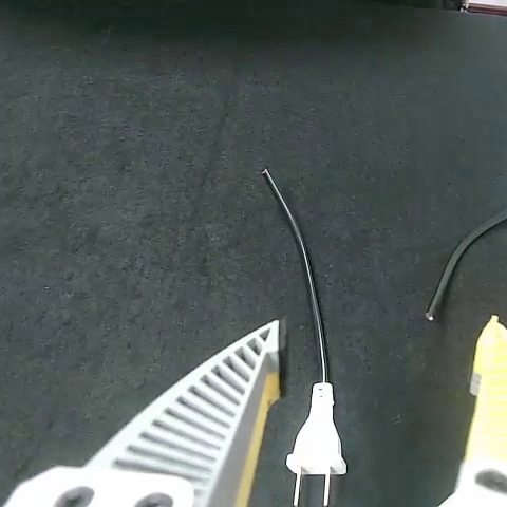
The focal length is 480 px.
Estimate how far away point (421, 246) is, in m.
0.269
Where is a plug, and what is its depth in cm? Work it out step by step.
Location: (317, 448)
Edges: (292, 449), (340, 441)
Apparent span = √((340 − 292)² + (449 − 441)²) = 49 px
Real span ≈ 2.1 cm
Depth = focal length × real span / apparent span = 480 × 2.1 / 49 = 20.6 cm
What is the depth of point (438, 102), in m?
0.327
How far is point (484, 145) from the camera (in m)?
0.310
